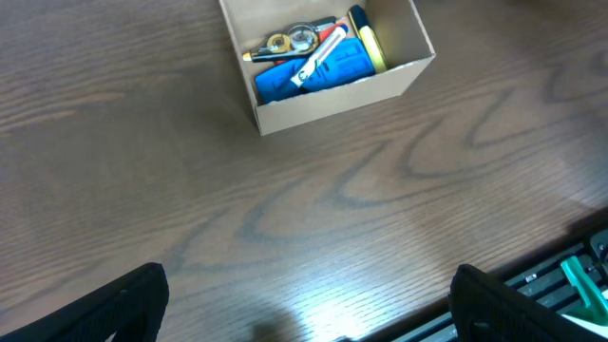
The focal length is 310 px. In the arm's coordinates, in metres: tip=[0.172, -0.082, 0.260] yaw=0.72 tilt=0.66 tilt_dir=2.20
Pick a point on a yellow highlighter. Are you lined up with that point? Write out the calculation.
Yellow highlighter: at (366, 34)
Spot straight below the gripper: (287, 246)
Gap right in the image ≈ 0.093 m
Gap up in the image ≈ 0.264 m
Image right, in the arm's axes = (cos(yaw), sin(yaw)) = (cos(0.72), sin(0.72)) = (0.752, 0.659)
Image up, in the arm's axes = (-sin(yaw), cos(yaw)) = (-0.659, 0.752)
Move = gap right × image right + gap up × image up = 0.093 × (0.752, 0.659) + 0.264 × (-0.659, 0.752) = (-0.104, 0.260) m
New position = tip + move = (0.172, -0.082) + (-0.104, 0.260) = (0.068, 0.178) m
Distance to move = √((-0.104)² + 0.260²) = 0.280 m
Lined up (within 0.02 m)? 0.280 ≥ 0.02, so no
